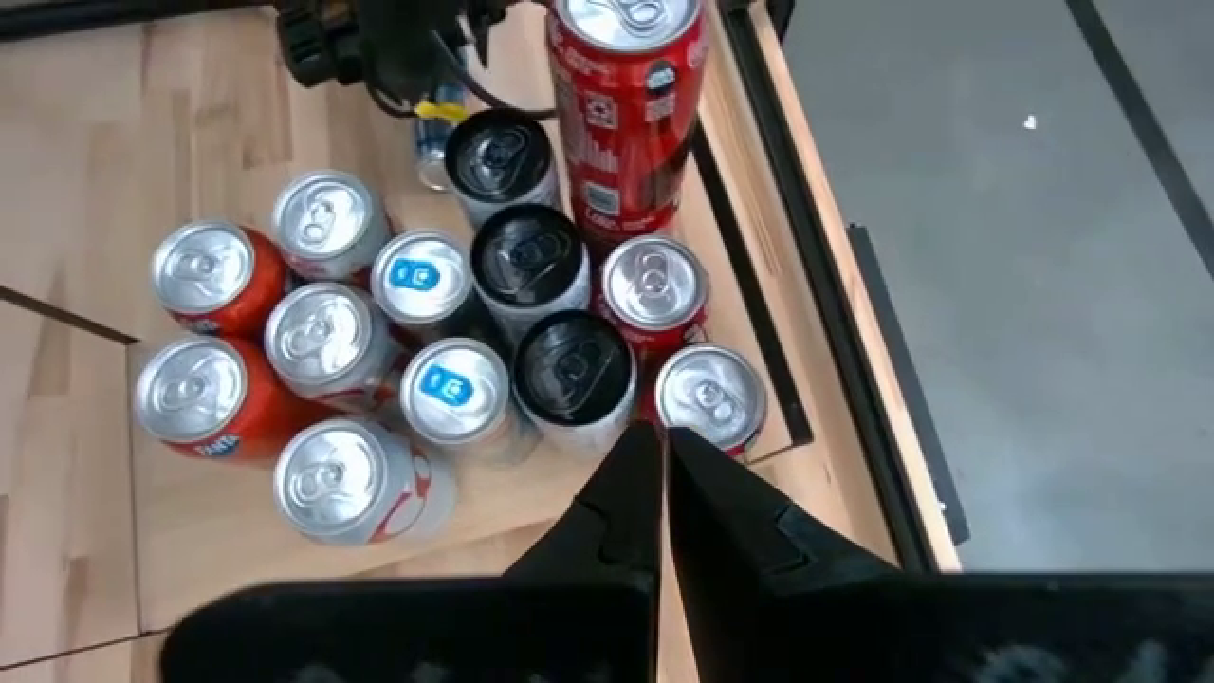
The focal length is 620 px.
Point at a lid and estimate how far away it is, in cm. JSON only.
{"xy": [203, 255], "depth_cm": 32.4}
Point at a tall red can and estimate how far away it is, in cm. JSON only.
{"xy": [626, 44], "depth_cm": 21.9}
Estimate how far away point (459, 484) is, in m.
0.412
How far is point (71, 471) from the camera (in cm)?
45.2
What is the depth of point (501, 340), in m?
0.325
